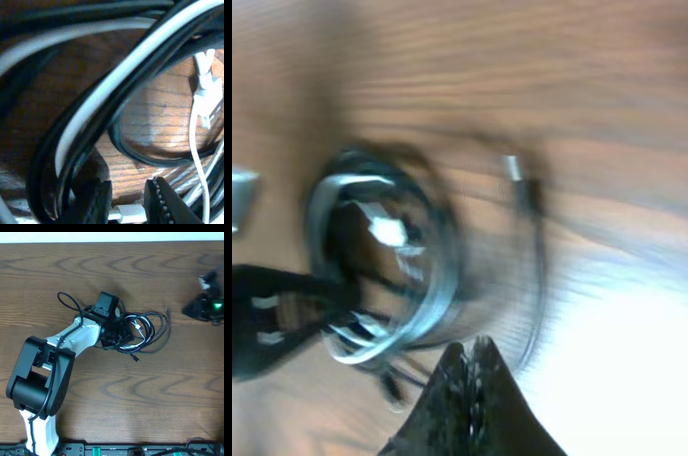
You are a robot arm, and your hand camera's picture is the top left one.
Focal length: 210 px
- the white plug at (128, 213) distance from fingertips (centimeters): 1.9
